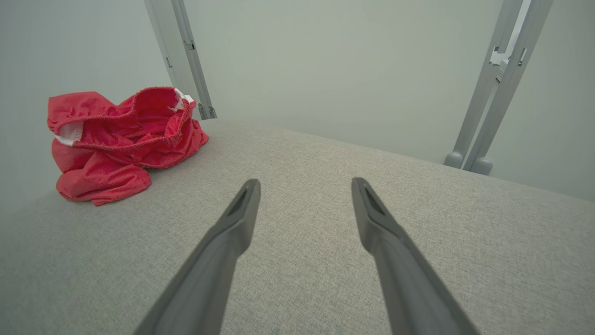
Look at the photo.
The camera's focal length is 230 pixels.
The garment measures 14.4 centimeters across.
